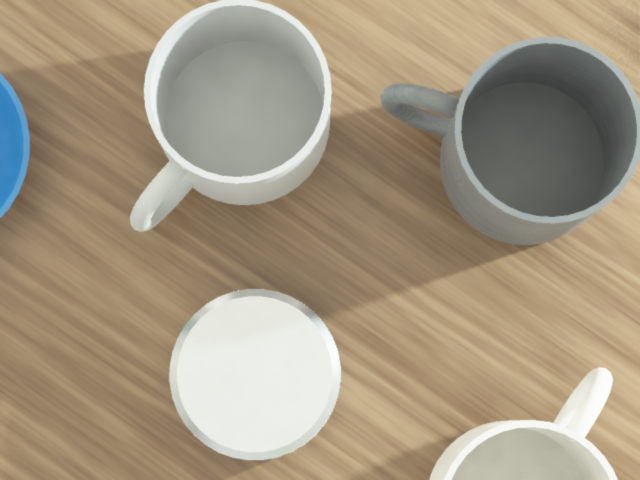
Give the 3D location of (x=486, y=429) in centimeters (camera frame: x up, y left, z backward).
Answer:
(-9.0, -7.9, -80.7)

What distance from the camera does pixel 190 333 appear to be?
2.780ft

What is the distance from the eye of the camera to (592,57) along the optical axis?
31.61 inches

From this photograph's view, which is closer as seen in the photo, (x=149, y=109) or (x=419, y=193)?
(x=149, y=109)

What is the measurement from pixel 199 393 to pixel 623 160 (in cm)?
23.6

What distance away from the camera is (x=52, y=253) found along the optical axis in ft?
2.909

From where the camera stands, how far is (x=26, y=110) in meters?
0.895

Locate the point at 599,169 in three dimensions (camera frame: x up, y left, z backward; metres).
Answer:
(0.037, -0.145, -0.888)

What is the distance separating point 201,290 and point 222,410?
0.238 feet

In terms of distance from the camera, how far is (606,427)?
87.8 centimetres

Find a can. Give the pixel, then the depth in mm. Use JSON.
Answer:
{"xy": [255, 374], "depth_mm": 845}

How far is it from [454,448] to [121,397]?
17.5cm

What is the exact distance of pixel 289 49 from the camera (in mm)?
881

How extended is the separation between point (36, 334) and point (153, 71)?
0.525 feet

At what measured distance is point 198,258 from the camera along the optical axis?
887mm

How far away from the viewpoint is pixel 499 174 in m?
0.888
